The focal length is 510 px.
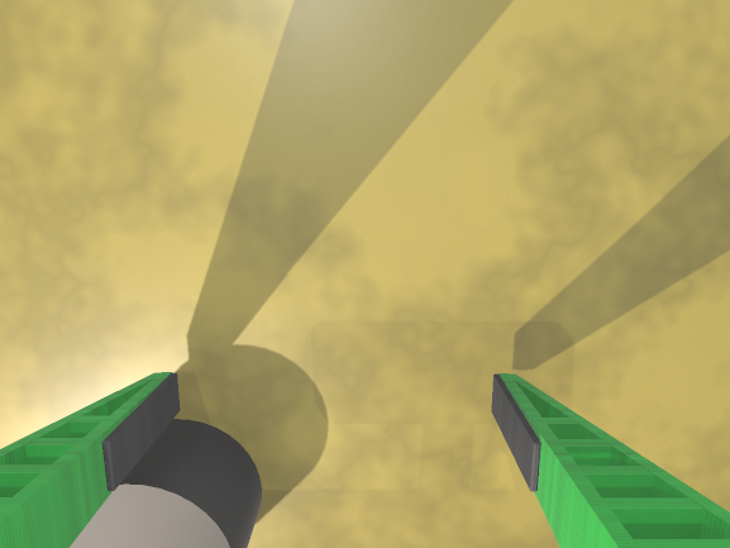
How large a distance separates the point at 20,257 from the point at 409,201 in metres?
0.107

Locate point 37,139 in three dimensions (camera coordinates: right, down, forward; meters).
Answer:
(-0.085, -0.035, 0.136)

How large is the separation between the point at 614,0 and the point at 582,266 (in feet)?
0.222

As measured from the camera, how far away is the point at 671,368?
0.148 m

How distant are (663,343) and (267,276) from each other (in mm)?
115

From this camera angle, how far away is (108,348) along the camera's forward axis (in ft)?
0.485

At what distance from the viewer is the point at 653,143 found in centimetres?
13.5

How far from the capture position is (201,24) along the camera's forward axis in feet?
0.427

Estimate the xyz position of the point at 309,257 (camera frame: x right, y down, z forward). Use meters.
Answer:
(-0.015, -0.005, 0.142)

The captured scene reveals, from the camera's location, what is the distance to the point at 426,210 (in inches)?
5.47

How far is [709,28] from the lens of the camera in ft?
0.423

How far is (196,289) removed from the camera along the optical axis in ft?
0.473

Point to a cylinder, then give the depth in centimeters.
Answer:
(171, 516), 12.3 centimeters

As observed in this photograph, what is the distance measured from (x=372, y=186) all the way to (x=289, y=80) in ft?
0.112

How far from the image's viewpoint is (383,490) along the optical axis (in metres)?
0.157
